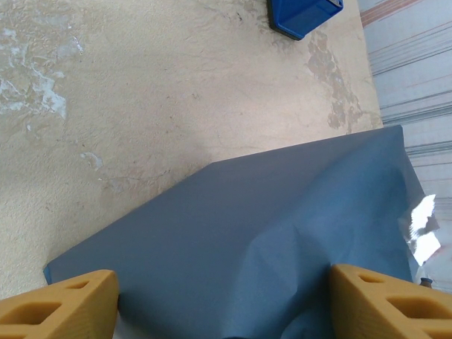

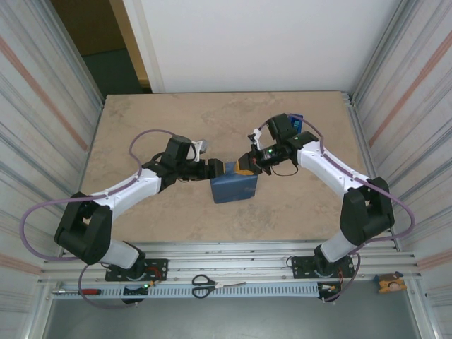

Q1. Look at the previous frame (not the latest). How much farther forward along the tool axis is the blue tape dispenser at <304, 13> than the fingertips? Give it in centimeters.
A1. 29.7 cm

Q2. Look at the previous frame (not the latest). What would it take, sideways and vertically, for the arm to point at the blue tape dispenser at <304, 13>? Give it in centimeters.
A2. right 9.3 cm and up 9.3 cm

